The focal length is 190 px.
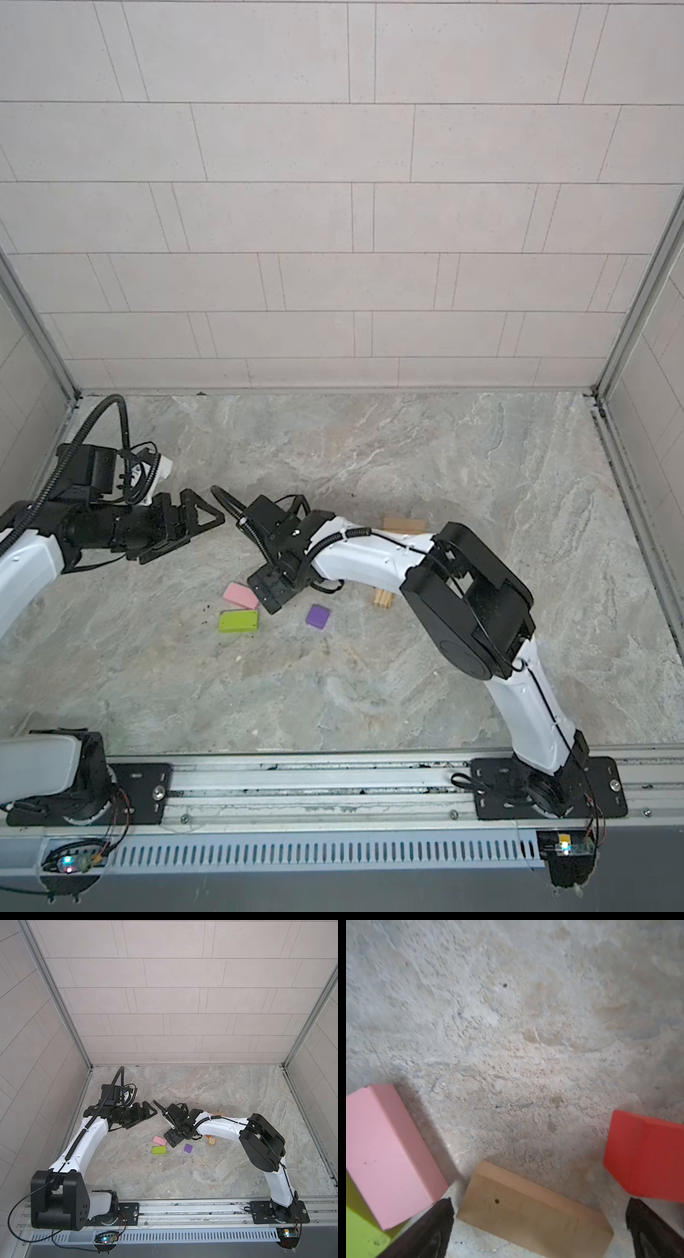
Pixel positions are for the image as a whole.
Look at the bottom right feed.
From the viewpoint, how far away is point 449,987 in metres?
0.10

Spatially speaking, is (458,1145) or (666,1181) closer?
(666,1181)

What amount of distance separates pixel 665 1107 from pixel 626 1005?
5.5 centimetres

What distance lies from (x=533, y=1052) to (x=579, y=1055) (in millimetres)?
24

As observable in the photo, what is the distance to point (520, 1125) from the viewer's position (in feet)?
0.34

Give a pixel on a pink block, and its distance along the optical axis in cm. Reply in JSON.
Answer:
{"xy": [380, 1150], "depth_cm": 9.4}

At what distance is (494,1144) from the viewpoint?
0.10 meters

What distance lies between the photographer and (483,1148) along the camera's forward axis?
104mm

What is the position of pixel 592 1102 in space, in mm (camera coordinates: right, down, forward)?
(42, 7, 98)

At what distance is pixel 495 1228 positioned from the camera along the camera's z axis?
0.09 metres

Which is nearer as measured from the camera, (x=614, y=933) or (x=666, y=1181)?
(x=666, y=1181)

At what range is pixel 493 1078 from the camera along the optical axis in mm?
103

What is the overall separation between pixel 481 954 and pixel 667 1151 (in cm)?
12.0

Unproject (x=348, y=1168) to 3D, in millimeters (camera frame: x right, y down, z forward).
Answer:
(-76, 35, 96)

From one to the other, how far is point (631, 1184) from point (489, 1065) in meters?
0.08

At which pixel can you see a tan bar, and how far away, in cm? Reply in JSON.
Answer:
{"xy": [534, 1209], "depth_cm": 8.8}

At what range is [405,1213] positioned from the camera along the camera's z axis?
9.3cm

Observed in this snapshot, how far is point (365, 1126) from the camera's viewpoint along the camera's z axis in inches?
3.70
